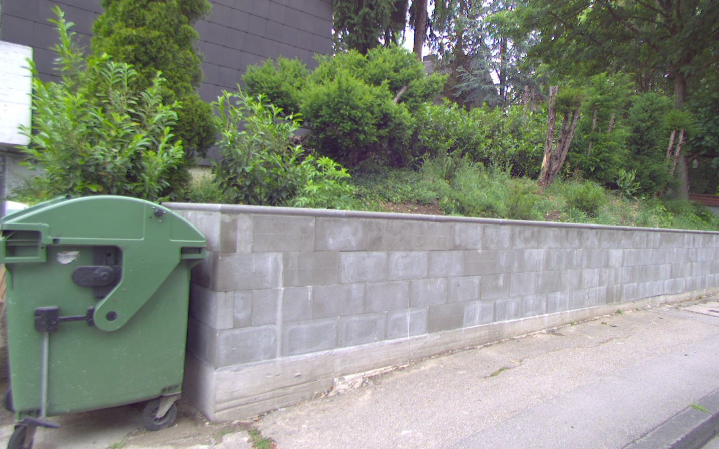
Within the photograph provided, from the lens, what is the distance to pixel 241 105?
5.04 metres

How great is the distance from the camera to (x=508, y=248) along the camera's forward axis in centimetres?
522

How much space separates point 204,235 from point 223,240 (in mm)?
198

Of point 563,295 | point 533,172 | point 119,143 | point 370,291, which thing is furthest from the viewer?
point 533,172

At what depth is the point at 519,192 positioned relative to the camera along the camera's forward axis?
8831 mm

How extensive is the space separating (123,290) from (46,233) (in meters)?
0.48

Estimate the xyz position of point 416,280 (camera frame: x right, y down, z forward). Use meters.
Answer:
(0.52, 0.49, 4.44)

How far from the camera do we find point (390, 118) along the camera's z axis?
267 inches

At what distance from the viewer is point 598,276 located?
6424mm

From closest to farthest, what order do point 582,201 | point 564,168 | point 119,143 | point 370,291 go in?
point 370,291 < point 119,143 < point 582,201 < point 564,168

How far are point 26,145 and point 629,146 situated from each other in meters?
11.6

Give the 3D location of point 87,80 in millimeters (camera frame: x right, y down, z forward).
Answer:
(-2352, -1208, 4543)

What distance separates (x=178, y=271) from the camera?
3707 mm

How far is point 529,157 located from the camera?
11223 mm

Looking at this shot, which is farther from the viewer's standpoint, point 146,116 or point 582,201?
point 582,201

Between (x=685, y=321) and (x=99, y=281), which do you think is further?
(x=685, y=321)

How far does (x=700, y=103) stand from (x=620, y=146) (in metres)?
7.26

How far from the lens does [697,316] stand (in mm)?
6785

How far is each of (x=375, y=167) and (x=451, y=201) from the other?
1.52m

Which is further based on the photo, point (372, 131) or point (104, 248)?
point (372, 131)

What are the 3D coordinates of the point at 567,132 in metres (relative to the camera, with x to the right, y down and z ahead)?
(4.33, -1.85, 10.04)

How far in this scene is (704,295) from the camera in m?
8.66

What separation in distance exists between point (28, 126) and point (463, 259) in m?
3.81
